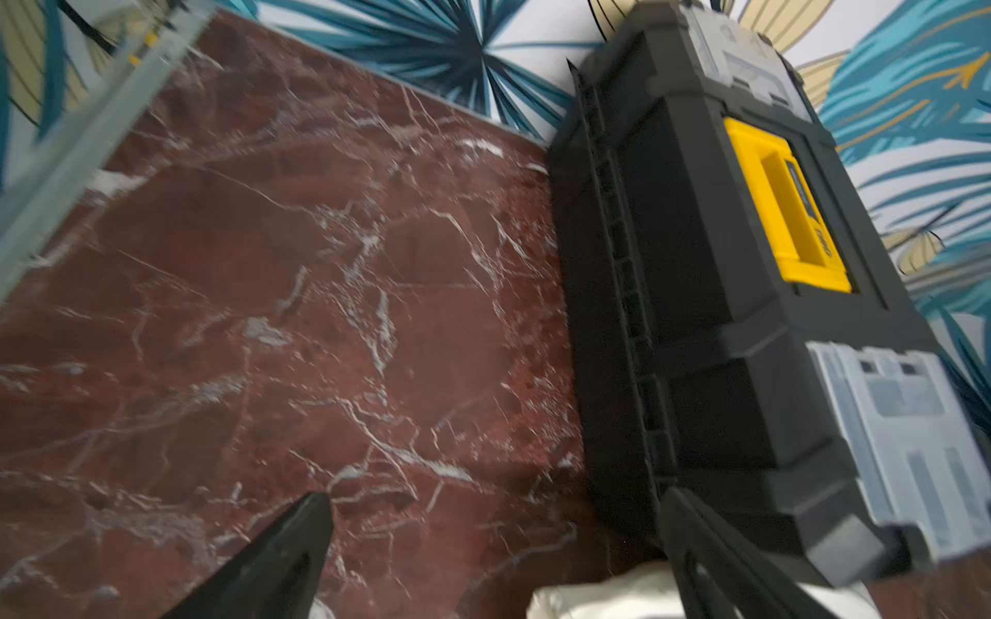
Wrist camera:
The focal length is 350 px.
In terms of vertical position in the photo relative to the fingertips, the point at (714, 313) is further up.
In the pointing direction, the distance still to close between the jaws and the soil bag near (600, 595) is 4.1 cm.
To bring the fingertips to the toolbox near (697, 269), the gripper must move 12.4 cm to the right, 1.2 cm up and 13.8 cm forward.
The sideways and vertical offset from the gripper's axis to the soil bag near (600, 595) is 5.8 cm to the right and 13.1 cm down.
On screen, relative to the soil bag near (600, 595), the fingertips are higher.
